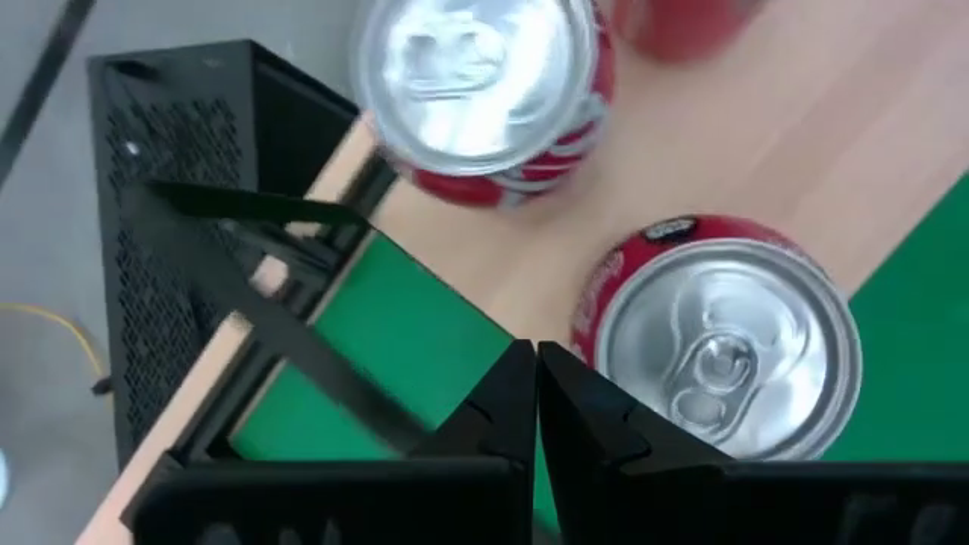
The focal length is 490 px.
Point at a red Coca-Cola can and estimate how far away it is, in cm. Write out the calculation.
Pixel: (486, 74)
Endpoints: (361, 103), (609, 103)
Apparent span = 609 - 361 = 248 px
Real span ≈ 5.7 cm
Depth = focal length · real span / apparent span = 490 · 5.7 / 248 = 11.3 cm
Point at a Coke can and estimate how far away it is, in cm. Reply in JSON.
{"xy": [715, 327], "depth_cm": 10.7}
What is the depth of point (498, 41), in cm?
10.5
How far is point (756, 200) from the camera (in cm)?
21.3
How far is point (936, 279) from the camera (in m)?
0.24
